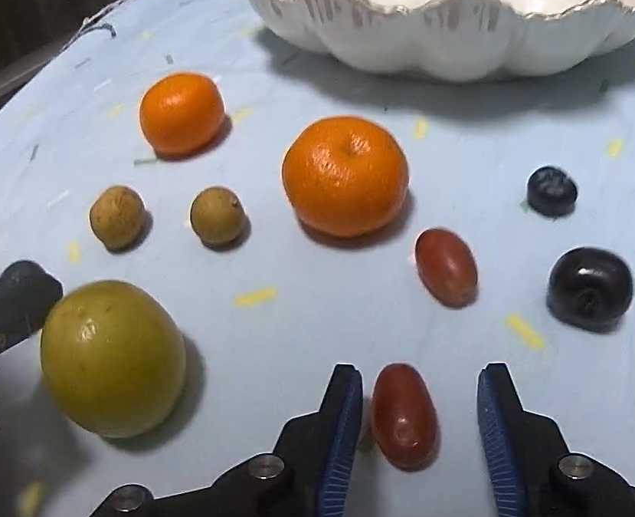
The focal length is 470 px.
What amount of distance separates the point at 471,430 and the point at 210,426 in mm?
80

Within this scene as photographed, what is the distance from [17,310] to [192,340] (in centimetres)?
8.1

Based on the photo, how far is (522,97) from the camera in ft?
0.738

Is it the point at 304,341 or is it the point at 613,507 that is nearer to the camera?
the point at 613,507

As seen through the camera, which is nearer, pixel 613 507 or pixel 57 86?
pixel 613 507

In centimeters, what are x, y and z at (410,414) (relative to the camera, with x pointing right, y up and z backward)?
(2.4, -4.2, -12.1)

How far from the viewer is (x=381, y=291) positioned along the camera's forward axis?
0.163 meters

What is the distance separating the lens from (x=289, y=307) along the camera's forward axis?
16.5cm

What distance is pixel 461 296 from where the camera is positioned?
5.87 inches

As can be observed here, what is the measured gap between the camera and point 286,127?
234 millimetres

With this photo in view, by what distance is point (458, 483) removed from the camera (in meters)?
0.116

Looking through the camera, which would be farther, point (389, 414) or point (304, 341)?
point (304, 341)

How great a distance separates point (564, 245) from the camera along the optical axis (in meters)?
0.162

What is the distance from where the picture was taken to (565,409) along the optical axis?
122 millimetres

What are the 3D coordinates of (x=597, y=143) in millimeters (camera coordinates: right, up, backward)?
(132, 56, -193)

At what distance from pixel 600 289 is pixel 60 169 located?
0.905 ft

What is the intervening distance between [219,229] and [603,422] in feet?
0.491

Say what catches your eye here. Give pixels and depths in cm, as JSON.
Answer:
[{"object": "oval red grape tomato", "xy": [404, 416], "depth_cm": 12.1}, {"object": "scalloped white ceramic bowl", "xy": [452, 44], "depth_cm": 18.5}]
